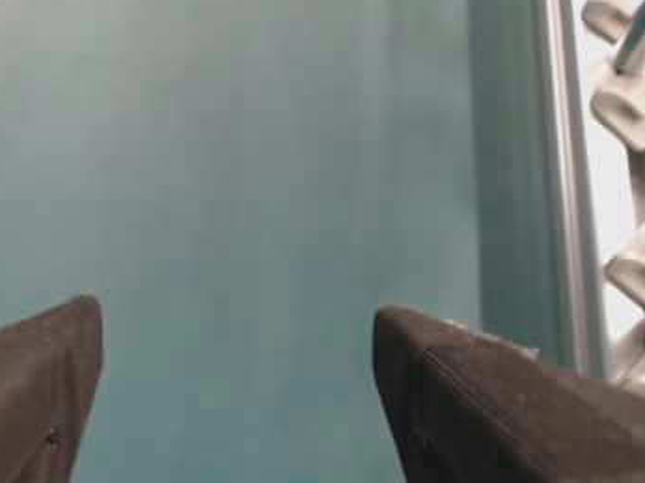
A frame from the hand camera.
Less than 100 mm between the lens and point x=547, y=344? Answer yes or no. no
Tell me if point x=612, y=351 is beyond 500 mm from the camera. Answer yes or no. no
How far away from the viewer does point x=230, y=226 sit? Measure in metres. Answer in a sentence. The estimated depth of point x=230, y=226 from the camera is 0.33 m.
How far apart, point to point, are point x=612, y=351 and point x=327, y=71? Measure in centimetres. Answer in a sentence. In the real scene, point x=612, y=351 and point x=327, y=71 are separated by 12 cm, point to point.
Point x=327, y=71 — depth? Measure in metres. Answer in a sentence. The range from the camera to point x=327, y=71 is 0.36 m.
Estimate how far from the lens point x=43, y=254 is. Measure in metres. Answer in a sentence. Point x=43, y=254 appears at a camera distance of 0.32 m.
